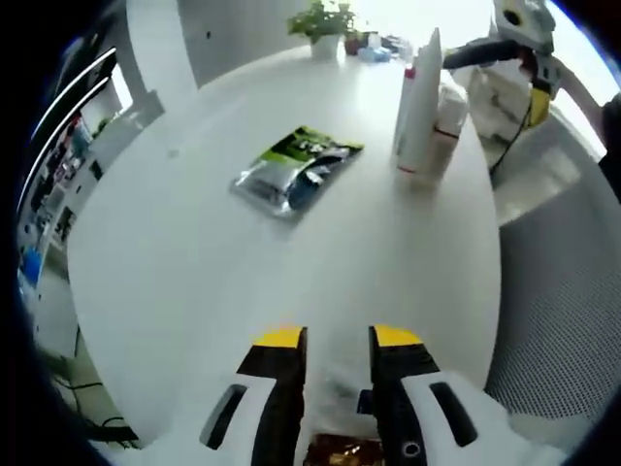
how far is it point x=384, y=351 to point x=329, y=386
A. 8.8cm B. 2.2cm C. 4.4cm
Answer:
A.
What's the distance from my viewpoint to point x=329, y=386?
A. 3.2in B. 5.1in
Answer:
B.
